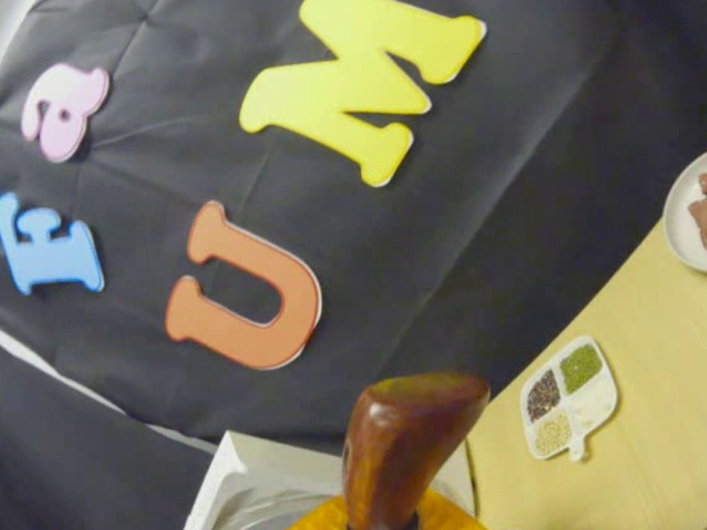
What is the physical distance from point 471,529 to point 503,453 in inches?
22.23

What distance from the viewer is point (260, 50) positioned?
1.944 feet

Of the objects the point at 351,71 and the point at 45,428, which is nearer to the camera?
the point at 351,71

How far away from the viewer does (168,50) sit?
0.605m

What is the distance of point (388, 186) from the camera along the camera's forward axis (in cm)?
63.4

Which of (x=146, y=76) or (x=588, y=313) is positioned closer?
(x=588, y=313)

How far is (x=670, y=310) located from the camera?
40.1 cm

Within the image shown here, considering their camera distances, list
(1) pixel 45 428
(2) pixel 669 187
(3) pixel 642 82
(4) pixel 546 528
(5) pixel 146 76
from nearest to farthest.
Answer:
(4) pixel 546 528, (3) pixel 642 82, (2) pixel 669 187, (5) pixel 146 76, (1) pixel 45 428

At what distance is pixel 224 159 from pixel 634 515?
809mm

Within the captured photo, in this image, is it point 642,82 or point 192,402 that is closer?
point 642,82

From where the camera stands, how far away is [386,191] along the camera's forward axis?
2.090 feet

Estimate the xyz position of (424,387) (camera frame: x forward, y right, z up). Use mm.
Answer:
(88, 16, -31)

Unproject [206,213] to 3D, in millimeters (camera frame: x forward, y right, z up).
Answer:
(698, -259, 111)

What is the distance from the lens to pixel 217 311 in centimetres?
75.2

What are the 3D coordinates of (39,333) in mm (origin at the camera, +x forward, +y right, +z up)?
(749, -744, -142)

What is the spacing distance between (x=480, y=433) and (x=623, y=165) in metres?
0.573

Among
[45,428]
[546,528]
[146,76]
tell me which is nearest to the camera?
[546,528]

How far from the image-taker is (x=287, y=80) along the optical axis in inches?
23.83

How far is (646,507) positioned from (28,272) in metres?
1.198

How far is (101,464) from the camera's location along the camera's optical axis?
0.733 meters

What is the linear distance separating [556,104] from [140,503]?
1.231 metres

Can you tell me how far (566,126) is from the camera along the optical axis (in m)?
0.533

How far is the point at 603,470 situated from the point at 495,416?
0.941 ft
